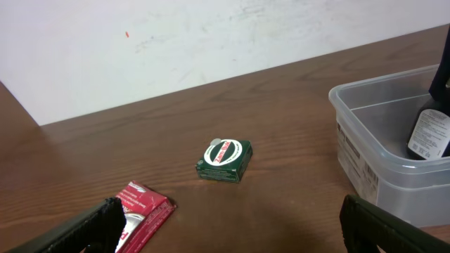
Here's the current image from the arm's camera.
Sliding the red packet at (149, 207) away from the dark bottle at (429, 140)? Push it left or right, as the camera sees it?
A: left B: right

A

If each half of the frame held a separate inventory, which half's inventory, left or right, would contain the container at (402, 183)?
A: left B: right

B

If you index the photo as a matrix with rows counted from the top, does the dark bottle at (429, 140) sit in a later row than the red packet at (149, 207)?
A: no B: yes

A

